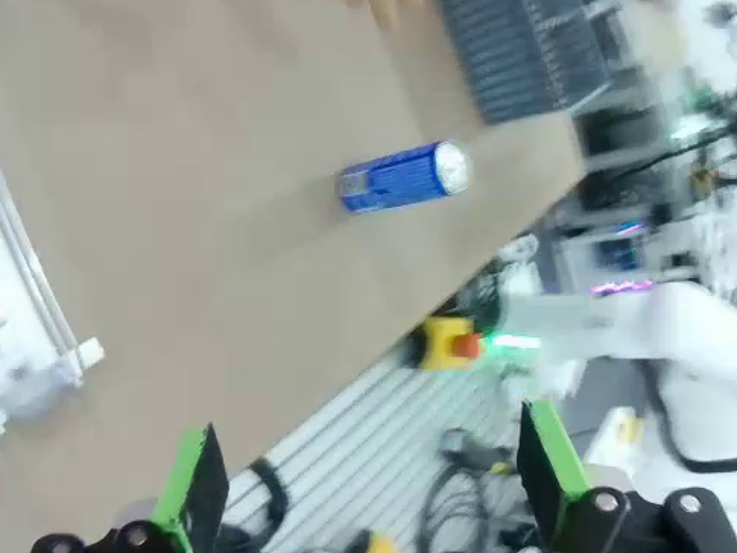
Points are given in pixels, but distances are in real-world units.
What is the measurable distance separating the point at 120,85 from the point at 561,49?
0.71 m

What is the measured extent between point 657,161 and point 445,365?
2099 mm

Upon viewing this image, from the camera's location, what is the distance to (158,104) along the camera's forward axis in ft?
1.39

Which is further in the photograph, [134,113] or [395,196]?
[395,196]

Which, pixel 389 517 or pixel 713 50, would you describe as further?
pixel 713 50

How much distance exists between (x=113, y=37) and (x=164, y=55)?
0.163 feet

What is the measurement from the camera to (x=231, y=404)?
45.9 centimetres

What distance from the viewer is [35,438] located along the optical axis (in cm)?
33.6

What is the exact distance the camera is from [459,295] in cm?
89.9

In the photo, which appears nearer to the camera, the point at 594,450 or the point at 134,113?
the point at 134,113

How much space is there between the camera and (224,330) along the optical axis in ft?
1.50

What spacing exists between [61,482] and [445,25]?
0.70 metres

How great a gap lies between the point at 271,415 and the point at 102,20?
0.38 metres

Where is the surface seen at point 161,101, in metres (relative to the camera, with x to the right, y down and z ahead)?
(-0.174, -0.148, 0.425)

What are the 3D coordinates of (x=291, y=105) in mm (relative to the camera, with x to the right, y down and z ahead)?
(-76, -169, 521)

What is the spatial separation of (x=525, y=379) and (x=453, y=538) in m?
0.32

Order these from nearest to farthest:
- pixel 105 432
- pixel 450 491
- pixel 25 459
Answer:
1. pixel 25 459
2. pixel 105 432
3. pixel 450 491

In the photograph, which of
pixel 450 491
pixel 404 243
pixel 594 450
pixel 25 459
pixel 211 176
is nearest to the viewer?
pixel 25 459

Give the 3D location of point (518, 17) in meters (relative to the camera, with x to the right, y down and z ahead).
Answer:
(0.193, -0.330, 0.632)

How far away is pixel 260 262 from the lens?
48.9 cm

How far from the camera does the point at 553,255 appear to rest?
3.16 meters

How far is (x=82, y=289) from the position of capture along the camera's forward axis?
1.224 ft

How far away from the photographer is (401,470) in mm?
804
